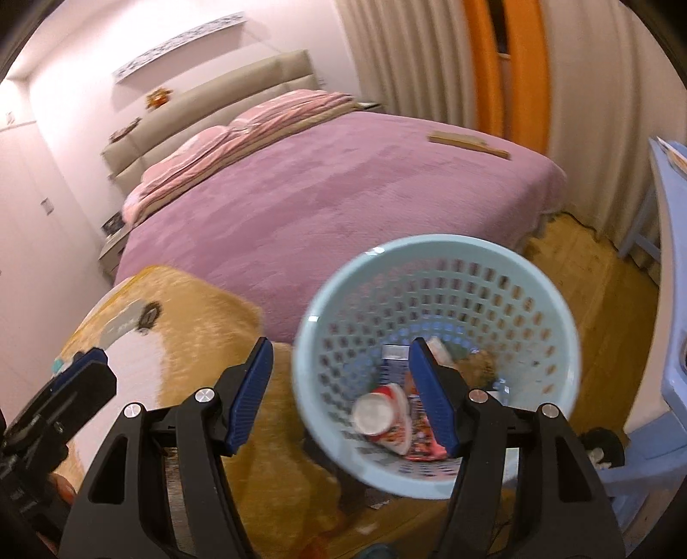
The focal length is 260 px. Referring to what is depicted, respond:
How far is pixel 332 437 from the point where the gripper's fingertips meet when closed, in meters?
0.093

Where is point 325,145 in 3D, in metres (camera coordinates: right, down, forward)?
(-0.082, -0.624, 1.124)

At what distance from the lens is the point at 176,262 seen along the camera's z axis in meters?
0.754

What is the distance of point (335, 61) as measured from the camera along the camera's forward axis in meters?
1.872

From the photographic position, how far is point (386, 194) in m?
0.701

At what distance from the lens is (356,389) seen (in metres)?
0.318

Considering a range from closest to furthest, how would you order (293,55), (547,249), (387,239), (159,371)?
(159,371) < (387,239) < (547,249) < (293,55)

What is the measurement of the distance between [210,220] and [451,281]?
881 mm

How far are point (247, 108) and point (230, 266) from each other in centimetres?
170.2

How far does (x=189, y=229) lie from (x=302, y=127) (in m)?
1.010

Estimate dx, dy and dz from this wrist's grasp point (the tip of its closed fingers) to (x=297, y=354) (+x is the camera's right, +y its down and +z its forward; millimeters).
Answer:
(-42, 30, 102)

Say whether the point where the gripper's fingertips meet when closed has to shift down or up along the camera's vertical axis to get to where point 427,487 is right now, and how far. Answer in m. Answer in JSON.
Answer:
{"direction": "down", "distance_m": 0.105}

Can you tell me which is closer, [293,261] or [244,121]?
[293,261]

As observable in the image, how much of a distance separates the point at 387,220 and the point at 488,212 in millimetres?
274

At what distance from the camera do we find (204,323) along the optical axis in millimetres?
254

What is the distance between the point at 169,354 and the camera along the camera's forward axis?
238 millimetres

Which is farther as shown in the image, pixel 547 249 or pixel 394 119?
pixel 394 119

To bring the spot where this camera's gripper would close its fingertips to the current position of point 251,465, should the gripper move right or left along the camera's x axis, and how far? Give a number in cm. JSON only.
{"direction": "left", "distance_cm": 7.6}

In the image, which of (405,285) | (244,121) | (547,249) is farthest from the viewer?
(244,121)

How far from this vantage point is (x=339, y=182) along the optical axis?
813mm

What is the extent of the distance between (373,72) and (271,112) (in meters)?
1.133

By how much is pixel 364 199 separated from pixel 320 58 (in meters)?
2.143

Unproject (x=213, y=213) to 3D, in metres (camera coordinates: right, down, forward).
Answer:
(-0.503, -0.257, 0.917)

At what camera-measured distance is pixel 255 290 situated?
561 mm

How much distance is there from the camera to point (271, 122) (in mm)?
1392

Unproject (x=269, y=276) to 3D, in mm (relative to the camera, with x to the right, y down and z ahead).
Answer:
(-166, -9, 582)
